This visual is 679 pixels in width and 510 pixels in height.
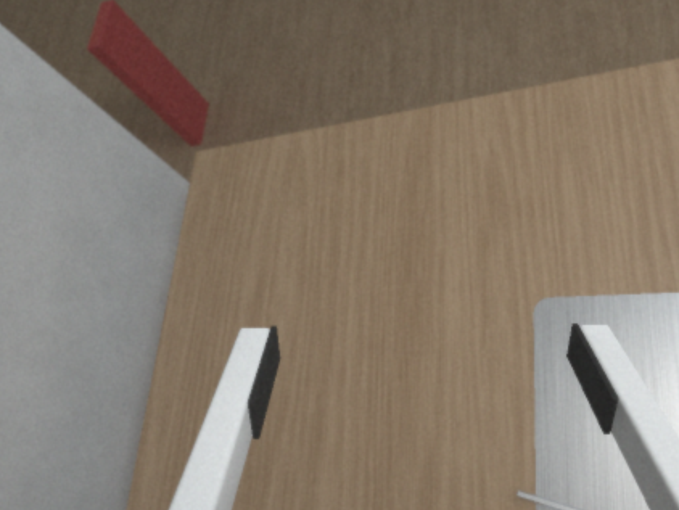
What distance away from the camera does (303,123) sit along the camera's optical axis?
175.3cm

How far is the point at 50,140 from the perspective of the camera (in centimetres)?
53.7

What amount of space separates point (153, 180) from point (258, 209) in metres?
0.16

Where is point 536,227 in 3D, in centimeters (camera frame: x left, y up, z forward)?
(-15.5, 2.2, 43.9)

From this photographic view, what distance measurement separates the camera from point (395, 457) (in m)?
0.41

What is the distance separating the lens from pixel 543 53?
1.51m

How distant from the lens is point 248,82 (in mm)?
1925

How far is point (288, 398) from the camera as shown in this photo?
0.46 m

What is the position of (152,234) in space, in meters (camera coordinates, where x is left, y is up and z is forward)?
(0.200, 0.022, 0.640)

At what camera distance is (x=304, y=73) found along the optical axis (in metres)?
1.84

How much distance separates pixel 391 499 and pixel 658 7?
1.53 meters

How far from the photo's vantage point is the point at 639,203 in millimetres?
414

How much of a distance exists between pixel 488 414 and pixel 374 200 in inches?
8.39

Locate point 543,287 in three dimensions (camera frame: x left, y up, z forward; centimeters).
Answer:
(-15.3, -2.4, 41.7)

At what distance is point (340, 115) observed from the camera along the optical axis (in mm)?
1708
